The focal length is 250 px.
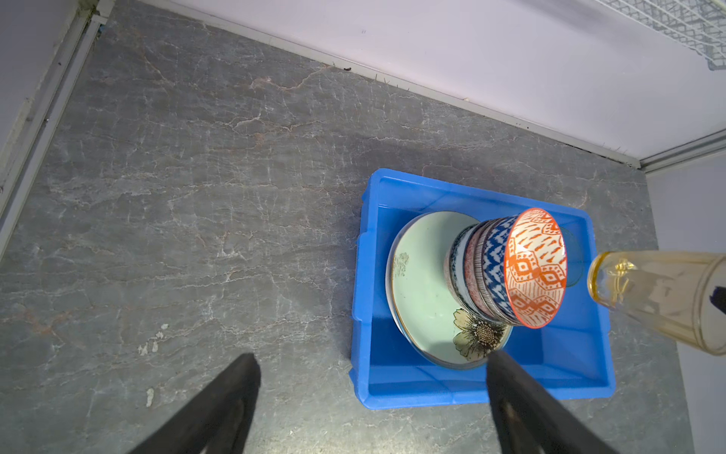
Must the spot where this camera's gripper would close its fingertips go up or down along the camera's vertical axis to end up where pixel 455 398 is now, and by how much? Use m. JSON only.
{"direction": "down", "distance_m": 0.127}

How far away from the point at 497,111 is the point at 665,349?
0.582m

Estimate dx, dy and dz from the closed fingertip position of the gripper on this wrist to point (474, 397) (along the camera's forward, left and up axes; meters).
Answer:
(0.192, -0.121, -0.131)

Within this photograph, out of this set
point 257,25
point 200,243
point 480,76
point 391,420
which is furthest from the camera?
point 480,76

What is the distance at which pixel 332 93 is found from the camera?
42.7 cm

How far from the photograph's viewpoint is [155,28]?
36.7cm

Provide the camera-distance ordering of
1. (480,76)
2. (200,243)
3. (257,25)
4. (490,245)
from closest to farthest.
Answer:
(490,245) → (200,243) → (257,25) → (480,76)

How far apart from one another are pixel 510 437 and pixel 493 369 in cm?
1.8

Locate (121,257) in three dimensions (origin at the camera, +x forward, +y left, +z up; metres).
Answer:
(0.301, 0.291, -0.037)

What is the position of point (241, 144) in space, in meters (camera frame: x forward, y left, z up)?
(0.367, 0.182, 0.105)

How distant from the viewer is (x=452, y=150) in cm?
47.6

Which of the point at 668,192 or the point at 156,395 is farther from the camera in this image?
the point at 668,192

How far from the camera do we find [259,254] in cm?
34.4

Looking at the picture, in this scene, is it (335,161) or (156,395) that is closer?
(156,395)

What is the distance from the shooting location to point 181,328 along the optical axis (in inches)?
11.95

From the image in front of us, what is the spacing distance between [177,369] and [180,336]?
34 millimetres

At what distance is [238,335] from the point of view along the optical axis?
318 mm

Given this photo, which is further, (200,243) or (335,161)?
(335,161)

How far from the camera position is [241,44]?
0.399 meters

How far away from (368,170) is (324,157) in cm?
7.3

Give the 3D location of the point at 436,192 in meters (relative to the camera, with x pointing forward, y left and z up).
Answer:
(0.340, -0.092, 0.039)

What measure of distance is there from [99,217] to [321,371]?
1.054 feet

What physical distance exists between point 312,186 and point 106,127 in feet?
0.863

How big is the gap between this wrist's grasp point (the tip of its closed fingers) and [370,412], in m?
0.312

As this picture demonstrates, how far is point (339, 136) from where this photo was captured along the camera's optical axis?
415 mm

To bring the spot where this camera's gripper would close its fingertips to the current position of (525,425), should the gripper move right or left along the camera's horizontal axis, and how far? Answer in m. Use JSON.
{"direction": "right", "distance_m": 0.046}

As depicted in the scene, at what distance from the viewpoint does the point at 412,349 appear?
36.9 centimetres
